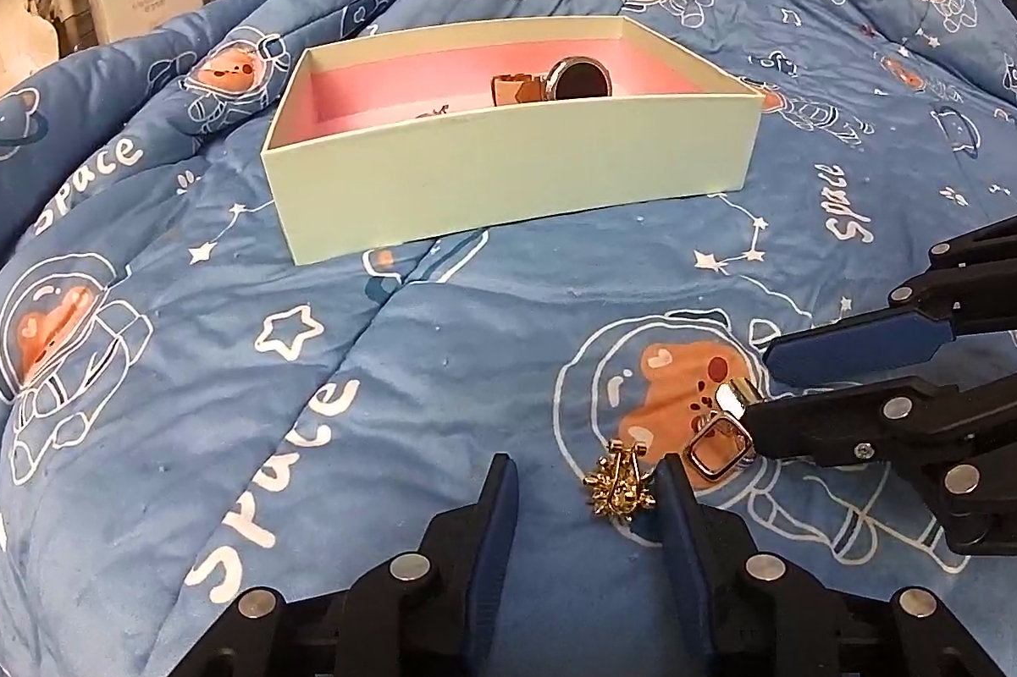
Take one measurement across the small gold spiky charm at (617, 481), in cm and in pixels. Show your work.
Actual size ≈ 1.5 cm
Edge pixels: (589, 491), (646, 471)
Apparent size = √((646 − 589)² + (491 − 471)²) = 60 px
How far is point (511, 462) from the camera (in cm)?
11.4
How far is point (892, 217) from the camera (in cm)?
22.3
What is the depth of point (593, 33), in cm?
29.0
